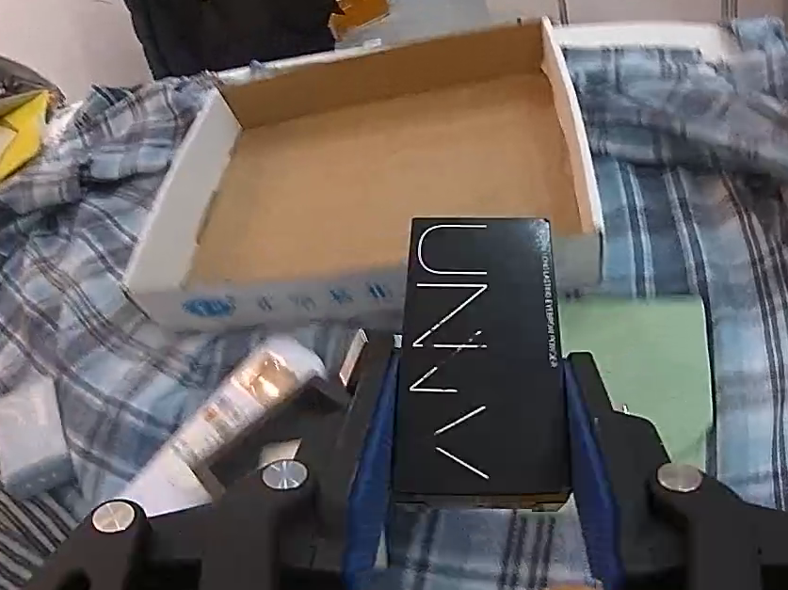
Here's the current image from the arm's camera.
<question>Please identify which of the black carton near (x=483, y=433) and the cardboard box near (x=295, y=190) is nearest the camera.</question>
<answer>the black carton</answer>
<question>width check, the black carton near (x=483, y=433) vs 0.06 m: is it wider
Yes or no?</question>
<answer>no</answer>
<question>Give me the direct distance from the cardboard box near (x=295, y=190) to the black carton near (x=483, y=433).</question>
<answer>approximately 271 mm</answer>
